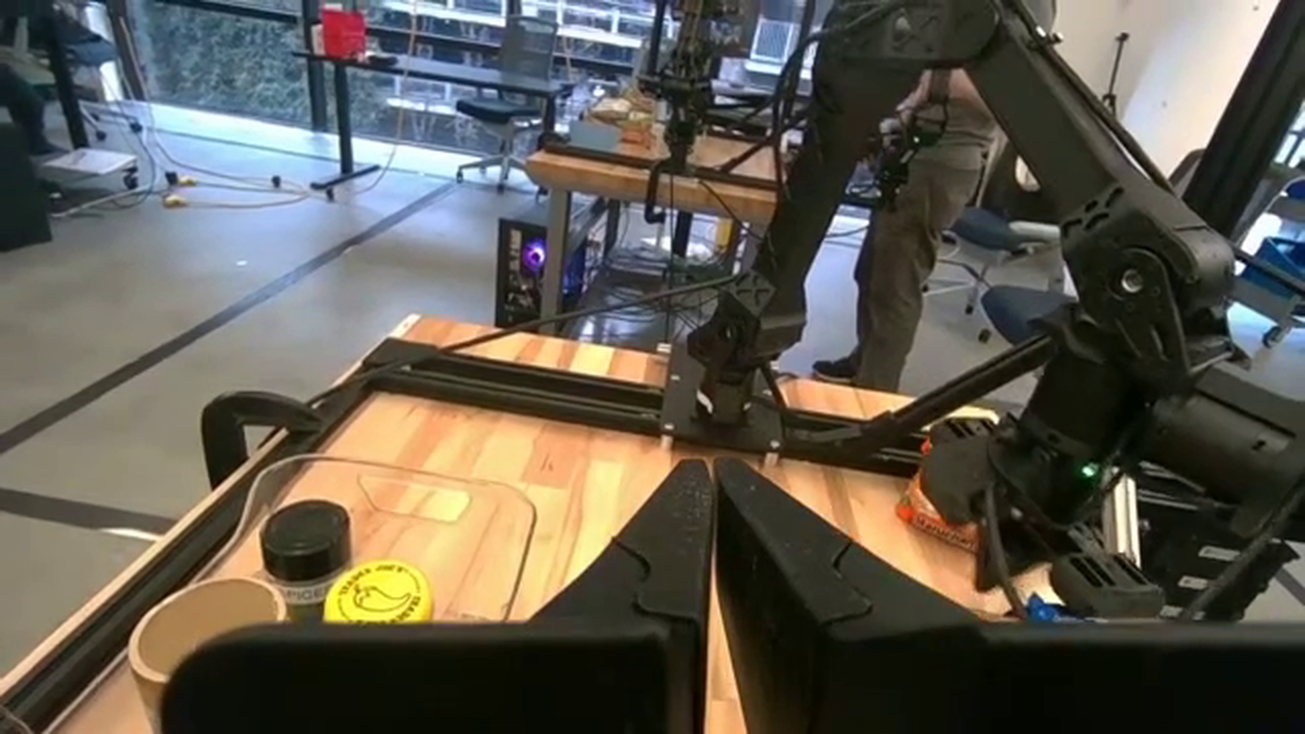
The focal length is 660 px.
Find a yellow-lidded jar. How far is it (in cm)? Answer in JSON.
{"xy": [378, 594], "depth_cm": 31.5}
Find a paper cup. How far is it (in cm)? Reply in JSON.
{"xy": [225, 604], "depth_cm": 30.2}
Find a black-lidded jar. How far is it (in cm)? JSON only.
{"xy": [306, 531], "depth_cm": 35.3}
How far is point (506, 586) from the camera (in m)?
0.48
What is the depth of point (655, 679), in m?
0.04
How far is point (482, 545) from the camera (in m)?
0.52
